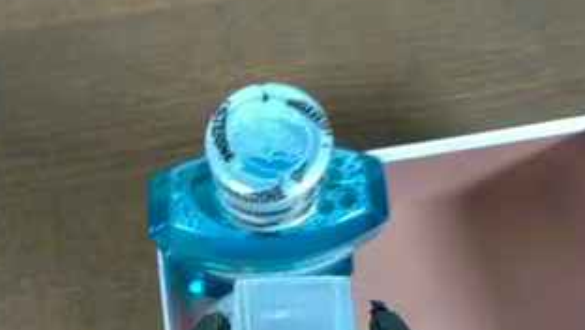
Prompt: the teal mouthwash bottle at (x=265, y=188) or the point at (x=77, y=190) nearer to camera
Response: Of the point at (x=77, y=190) and the teal mouthwash bottle at (x=265, y=188), the one nearer the lens is the teal mouthwash bottle at (x=265, y=188).

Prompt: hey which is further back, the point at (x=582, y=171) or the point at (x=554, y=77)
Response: Seen from the camera, of the point at (x=582, y=171) and the point at (x=554, y=77) the further one is the point at (x=554, y=77).

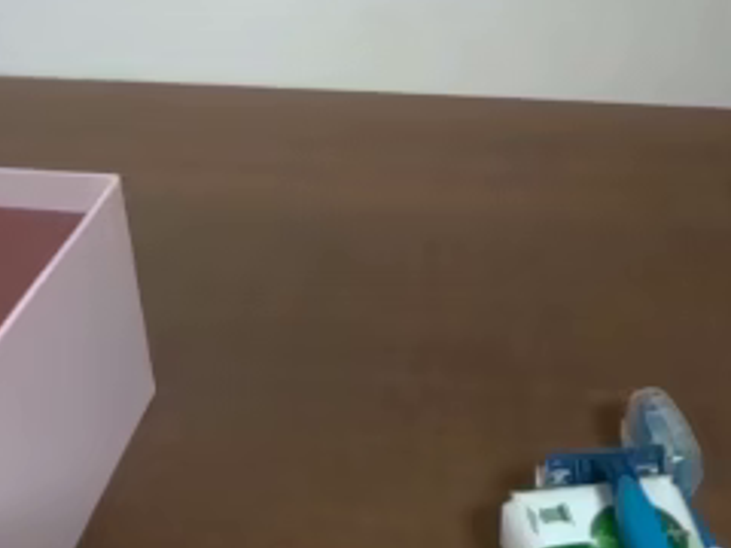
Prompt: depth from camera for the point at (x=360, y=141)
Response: The range from the camera to the point at (x=360, y=141) is 57.0 cm.

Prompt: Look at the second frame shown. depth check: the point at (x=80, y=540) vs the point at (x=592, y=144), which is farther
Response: For the point at (x=80, y=540) versus the point at (x=592, y=144), the deeper object is the point at (x=592, y=144).

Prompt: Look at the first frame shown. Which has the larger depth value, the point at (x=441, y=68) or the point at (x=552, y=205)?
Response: As for the point at (x=441, y=68) and the point at (x=552, y=205), the farther away is the point at (x=441, y=68).

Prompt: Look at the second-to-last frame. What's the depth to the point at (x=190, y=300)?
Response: The estimated depth of the point at (x=190, y=300) from the camera is 22.6 cm.

